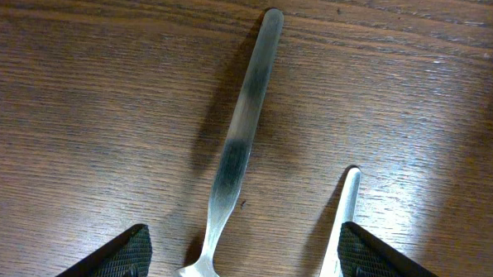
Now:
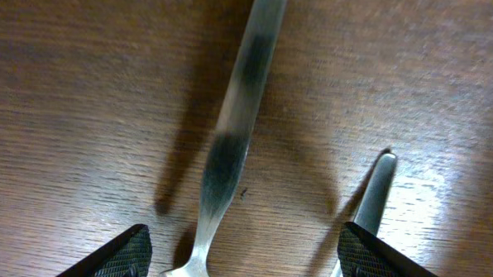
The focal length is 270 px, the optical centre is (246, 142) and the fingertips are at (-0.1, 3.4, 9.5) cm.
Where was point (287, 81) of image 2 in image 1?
[275, 116]
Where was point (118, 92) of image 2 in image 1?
[146, 124]
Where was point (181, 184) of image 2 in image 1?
[192, 197]
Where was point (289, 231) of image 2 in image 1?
[281, 236]
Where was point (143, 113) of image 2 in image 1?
[165, 141]
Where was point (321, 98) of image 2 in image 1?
[303, 129]
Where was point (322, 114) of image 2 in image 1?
[304, 141]
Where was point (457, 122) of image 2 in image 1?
[411, 147]
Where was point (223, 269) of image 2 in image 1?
[226, 269]
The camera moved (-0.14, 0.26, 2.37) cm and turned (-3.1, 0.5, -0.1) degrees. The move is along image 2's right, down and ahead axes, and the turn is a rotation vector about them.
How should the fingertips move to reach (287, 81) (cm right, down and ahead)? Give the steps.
In image 1: (275, 116)
Lens distortion: small
Corrected for the turn = (275, 116) rotated by (3.1, -0.5, 0.1) degrees = (273, 101)
Parallax in y = 101 - 81 = 20 px
Pixels from centre = 101 - 142 = -41 px
Depth = (focal length * move down - pixels from centre * move ahead) / parallax = (270 * 0.26 - (-41) * 2.37) / 20 = (70.2 - (-97.17)) / 20 = 167.37 / 20 = 8.4 cm
Right of the camera = (x - centre x) * depth / focal length = (287 - 246) * 8.4 / 270 = 1.3 cm
Down from the camera = (y - centre y) * depth / focal length = (81 - 142) * 8.4 / 270 = -1.9 cm
From the fingertips = (right, down, depth) - fingertips = (1.3, -1.9, 8.4) - (-0.1, 3.4, 9.5) = (1.4, -5.3, -1.1) cm
Between the fingers? no
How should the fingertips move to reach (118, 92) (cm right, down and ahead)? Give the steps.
In image 1: (146, 124)
Lens distortion: small
Corrected for the turn = (146, 124) rotated by (3.1, -0.5, 0.1) degrees = (143, 109)
Parallax in x = 143 - 118 = 25 px
Pixels from centre = 143 - 246 = -103 px
Depth = (focal length * move right - pixels from centre * move ahead) / parallax = (270 * (-0.14) - (-103) * 2.37) / 25 = (-37.8 - (-244.11)) / 25 = 206.31 / 25 = 8.3 cm
Right of the camera = (x - centre x) * depth / focal length = (118 - 246) * 8.3 / 270 = -3.9 cm
Down from the camera = (y - centre y) * depth / focal length = (92 - 142) * 8.3 / 270 = -1.5 cm
From the fingertips = (right, down, depth) - fingertips = (-3.9, -1.5, 8.3) - (-0.1, 3.4, 9.5) = (-3.8, -4.9, -1.2) cm
Between the fingers? no
